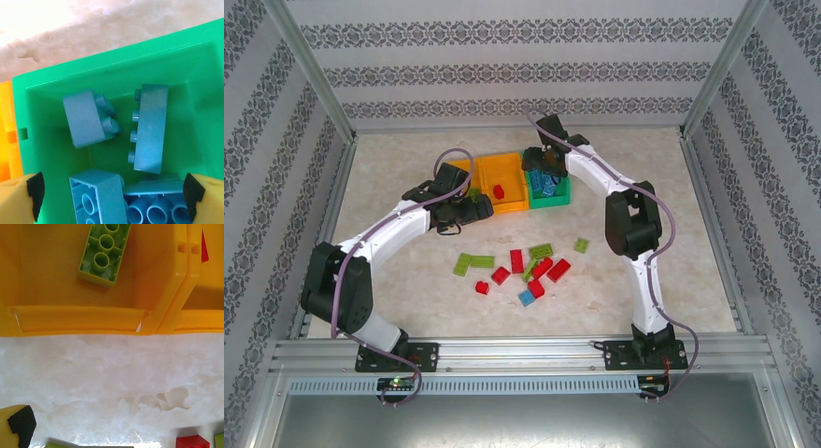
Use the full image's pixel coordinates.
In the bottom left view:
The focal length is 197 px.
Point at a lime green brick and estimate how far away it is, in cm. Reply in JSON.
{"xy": [103, 251], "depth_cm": 16.3}
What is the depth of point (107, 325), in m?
0.15
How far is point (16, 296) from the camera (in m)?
0.15
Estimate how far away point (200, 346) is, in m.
0.23
